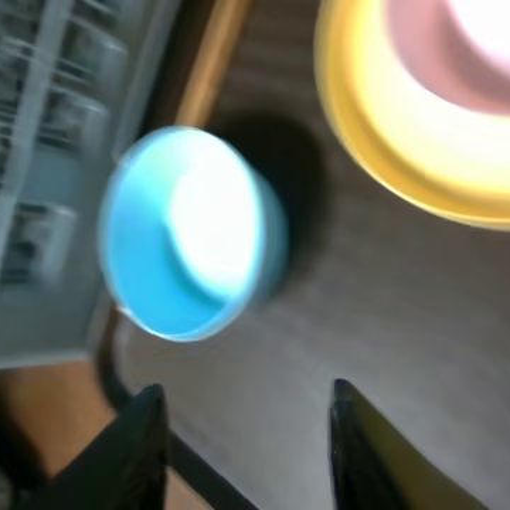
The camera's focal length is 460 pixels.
the light blue bowl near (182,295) lateral offset from the gripper axis: Left by 1.5 inches.
the light blue bowl depth along approach from the jaw tips: 7.5 inches.
